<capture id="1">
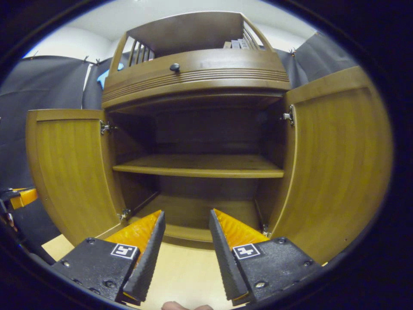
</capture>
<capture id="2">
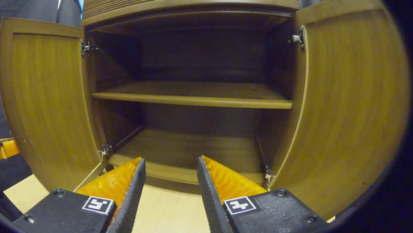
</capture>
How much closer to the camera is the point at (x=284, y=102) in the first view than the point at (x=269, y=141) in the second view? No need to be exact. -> 0.22 m
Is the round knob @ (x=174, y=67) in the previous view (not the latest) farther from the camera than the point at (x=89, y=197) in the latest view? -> yep
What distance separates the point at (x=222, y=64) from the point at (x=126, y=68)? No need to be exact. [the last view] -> 0.39 m
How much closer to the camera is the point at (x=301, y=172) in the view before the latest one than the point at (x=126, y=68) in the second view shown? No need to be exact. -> 0.29 m
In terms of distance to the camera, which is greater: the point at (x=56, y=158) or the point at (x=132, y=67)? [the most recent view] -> the point at (x=132, y=67)
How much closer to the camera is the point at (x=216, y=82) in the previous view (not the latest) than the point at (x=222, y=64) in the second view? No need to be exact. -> 0.34 m
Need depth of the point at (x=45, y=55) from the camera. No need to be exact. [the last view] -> 0.18 m
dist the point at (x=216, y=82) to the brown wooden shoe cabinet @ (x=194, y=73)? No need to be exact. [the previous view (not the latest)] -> 0.06 m
